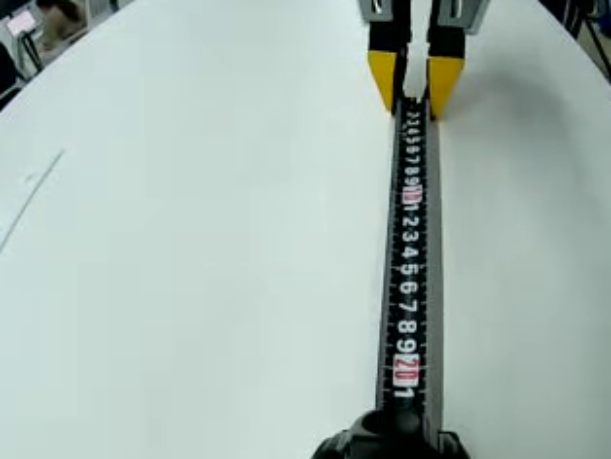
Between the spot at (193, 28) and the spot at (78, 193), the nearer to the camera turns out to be the spot at (78, 193).
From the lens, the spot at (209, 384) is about 19.2 cm away.
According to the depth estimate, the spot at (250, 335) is 20.3 cm from the camera.
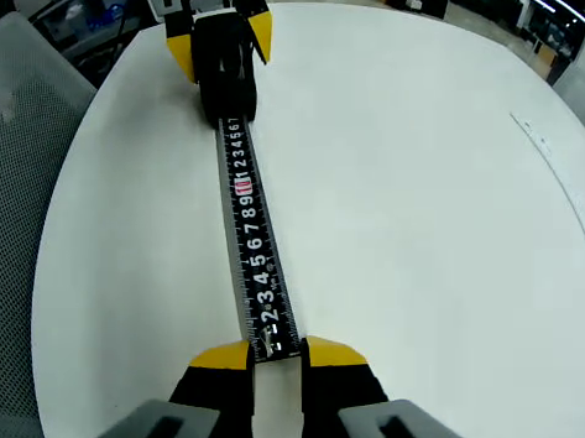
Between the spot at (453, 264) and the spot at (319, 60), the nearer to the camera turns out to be the spot at (453, 264).
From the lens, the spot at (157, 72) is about 26.8 cm away.
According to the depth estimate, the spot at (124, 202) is 16.7 cm from the camera.
